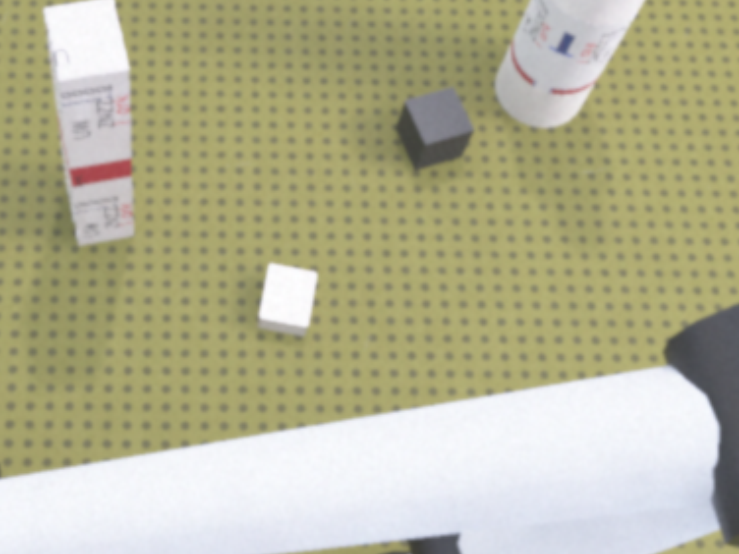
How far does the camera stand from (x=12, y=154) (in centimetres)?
79.5

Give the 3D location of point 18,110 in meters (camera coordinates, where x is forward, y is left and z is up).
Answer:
(0.809, 0.233, 0.111)

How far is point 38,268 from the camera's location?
76.5 cm

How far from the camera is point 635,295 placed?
82.4 centimetres

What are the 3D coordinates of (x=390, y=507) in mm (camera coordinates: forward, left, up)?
(425, -7, -79)

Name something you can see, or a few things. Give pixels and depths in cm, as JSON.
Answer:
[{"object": "box", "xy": [93, 116], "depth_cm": 64.6}, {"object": "cube", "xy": [433, 128], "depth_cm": 81.2}, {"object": "block", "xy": [287, 299], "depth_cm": 76.6}]

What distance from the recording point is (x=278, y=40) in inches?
33.99

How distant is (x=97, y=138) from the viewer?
66.6 cm

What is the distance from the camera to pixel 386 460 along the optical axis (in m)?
0.425

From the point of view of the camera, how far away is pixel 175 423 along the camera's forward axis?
0.738 meters

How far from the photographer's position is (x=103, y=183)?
0.712 meters
